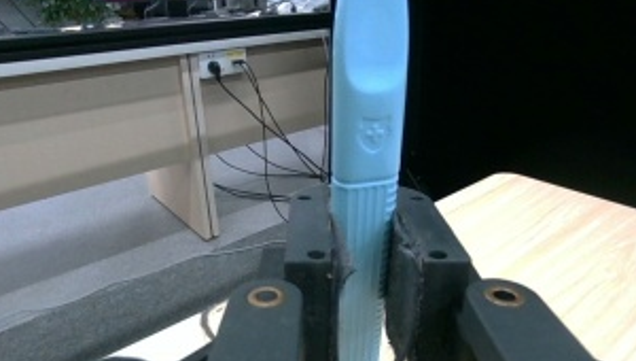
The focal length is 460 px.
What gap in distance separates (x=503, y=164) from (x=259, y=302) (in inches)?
47.17

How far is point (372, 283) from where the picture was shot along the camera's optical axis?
0.317 feet

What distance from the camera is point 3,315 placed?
141.0 centimetres

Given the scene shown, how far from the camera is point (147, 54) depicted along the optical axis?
1.374m

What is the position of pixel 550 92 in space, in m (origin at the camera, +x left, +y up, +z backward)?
(-0.516, 0.195, -1.021)

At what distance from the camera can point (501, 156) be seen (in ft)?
3.814

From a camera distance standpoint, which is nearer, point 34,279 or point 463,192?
point 463,192

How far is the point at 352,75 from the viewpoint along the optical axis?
79 mm

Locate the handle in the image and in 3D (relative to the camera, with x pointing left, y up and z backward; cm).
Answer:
(365, 255), at (-1.0, -1.6, -9.4)

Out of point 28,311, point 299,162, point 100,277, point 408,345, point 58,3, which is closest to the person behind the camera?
point 408,345

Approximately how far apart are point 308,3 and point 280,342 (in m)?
1.959

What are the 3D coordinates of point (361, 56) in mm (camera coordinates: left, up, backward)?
(-7, 21, -78)

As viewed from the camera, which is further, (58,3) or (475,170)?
(58,3)

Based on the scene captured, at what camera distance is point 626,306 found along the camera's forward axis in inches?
13.52

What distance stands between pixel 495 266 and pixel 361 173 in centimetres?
35.0

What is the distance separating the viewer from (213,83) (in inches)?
60.14

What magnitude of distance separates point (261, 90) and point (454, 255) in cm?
163.9

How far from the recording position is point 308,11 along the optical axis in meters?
1.180
